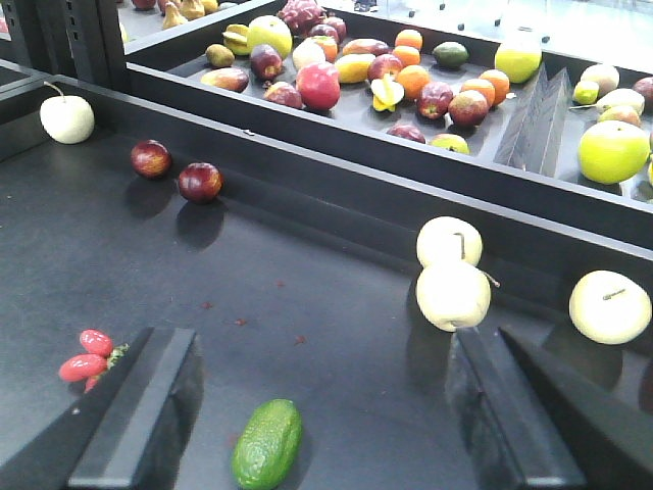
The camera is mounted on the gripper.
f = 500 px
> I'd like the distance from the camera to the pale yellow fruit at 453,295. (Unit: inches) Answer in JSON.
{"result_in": 22}
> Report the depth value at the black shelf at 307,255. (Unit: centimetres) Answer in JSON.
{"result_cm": 70}
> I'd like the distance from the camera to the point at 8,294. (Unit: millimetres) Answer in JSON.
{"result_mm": 592}
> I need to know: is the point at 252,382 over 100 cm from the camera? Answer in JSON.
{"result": false}
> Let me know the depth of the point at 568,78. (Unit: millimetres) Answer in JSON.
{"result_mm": 1296}
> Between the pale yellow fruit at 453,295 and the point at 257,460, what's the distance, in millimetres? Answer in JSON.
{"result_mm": 274}
